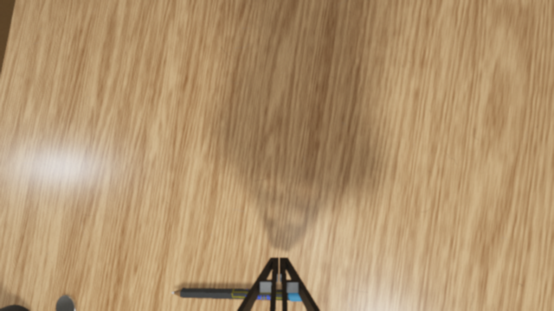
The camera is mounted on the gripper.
To grasp the pencil, the jaws have to slide left.
To grasp the coin, the jaws have to slide left.
To grasp the surface at [220, 90], the jaws have to slide left.
To grasp the surface at [350, 166], the jaws have to slide right.
